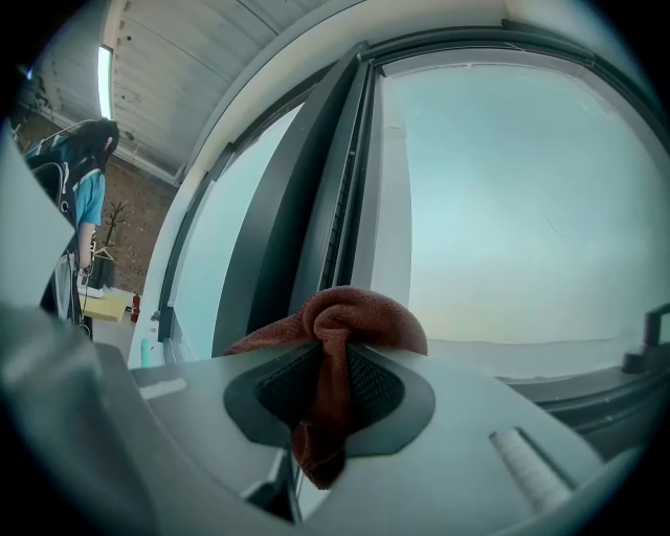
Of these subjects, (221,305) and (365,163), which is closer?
(221,305)

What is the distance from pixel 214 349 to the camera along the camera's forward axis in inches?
5.53

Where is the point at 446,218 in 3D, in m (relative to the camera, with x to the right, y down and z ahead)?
(0.131, -0.054, 0.160)

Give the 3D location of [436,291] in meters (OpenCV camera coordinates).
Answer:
(0.106, 0.029, 0.148)

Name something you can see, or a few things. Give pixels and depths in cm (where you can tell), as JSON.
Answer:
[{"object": "person", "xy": [77, 186]}, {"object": "cloth", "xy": [344, 325], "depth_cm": 9.9}]

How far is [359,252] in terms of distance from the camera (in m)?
0.161

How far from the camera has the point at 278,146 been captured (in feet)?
0.659

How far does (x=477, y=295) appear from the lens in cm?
12.4

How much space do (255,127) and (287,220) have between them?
5.817 feet

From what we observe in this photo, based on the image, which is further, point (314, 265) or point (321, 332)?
point (314, 265)

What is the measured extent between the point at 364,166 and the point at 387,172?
0.214 feet

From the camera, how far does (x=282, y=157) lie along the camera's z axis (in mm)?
175

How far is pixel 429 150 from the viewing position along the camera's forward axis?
0.628ft

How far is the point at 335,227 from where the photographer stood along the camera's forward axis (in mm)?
142

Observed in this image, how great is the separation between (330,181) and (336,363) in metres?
0.163

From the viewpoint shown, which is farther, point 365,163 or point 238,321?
point 365,163

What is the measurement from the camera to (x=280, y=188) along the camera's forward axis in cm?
14.7

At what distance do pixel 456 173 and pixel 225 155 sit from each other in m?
2.135
